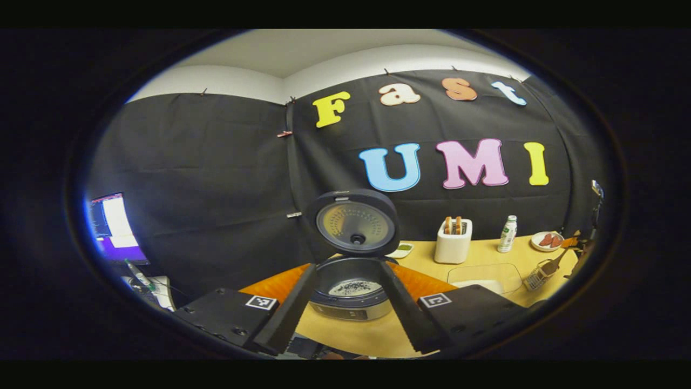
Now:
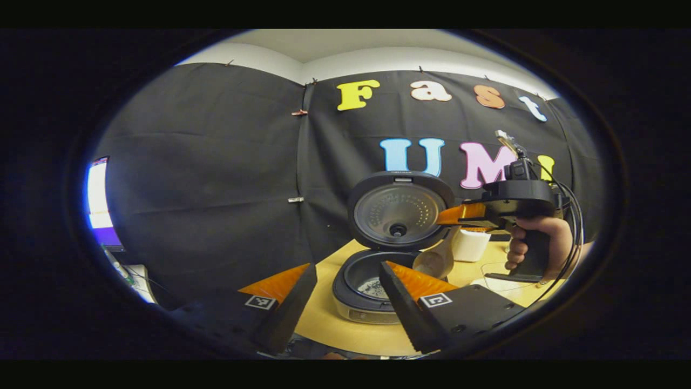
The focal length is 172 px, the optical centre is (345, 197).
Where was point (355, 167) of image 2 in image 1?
[341, 180]
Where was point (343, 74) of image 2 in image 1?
[317, 89]
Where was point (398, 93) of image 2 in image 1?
[368, 102]
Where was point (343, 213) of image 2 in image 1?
hidden
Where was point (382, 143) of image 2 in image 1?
[361, 155]
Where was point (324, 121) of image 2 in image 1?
[307, 139]
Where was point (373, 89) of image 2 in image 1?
[345, 102]
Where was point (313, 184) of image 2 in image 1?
[308, 199]
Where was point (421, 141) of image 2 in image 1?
[396, 148]
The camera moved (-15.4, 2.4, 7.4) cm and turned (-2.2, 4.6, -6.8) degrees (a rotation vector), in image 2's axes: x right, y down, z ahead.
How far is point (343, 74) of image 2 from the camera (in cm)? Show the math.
In image 1: (317, 89)
Lens distortion: too large to triangulate
Depth by eye ≈ 90.5 cm
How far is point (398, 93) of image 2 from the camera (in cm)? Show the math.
In image 1: (368, 102)
Lens distortion: too large to triangulate
Depth by eye ≈ 77.7 cm
